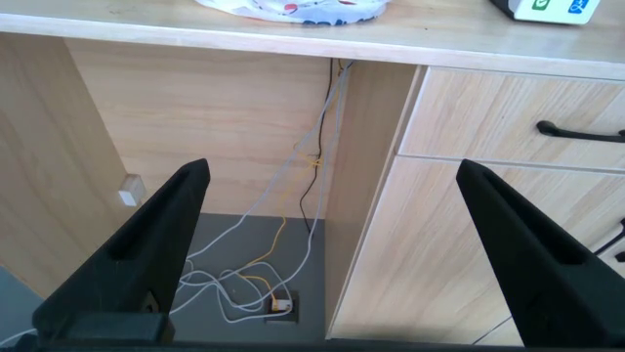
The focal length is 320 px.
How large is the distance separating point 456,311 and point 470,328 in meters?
0.133

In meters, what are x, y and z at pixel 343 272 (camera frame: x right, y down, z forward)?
(0.068, 0.223, 0.806)

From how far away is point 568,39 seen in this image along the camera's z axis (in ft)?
1.347

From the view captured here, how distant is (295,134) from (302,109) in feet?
0.328

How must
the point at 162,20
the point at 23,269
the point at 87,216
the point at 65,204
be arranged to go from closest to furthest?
1. the point at 162,20
2. the point at 23,269
3. the point at 65,204
4. the point at 87,216

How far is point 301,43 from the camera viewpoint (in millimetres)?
352

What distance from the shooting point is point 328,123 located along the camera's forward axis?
1.023 metres

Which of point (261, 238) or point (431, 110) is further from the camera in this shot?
point (261, 238)

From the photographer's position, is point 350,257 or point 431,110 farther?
point 350,257

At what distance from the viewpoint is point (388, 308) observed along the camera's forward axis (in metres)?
0.847

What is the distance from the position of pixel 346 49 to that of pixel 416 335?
2.972ft

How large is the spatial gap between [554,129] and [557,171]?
0.102 m

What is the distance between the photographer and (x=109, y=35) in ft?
1.132

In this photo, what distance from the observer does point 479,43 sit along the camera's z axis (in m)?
0.378

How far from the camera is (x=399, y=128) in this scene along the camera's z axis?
44.7 centimetres

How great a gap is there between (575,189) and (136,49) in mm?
1022

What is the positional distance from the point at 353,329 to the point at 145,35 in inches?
34.79

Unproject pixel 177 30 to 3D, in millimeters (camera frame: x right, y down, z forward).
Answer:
(-145, -157, 343)

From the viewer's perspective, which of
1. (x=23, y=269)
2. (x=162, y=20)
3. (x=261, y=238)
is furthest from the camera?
(x=261, y=238)

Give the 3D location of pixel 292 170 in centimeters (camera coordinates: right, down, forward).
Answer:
(-8.2, -3.7, 118.3)

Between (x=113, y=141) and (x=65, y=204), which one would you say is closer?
(x=65, y=204)

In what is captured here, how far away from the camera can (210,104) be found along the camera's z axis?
0.997 metres

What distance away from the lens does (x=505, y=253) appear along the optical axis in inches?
3.98
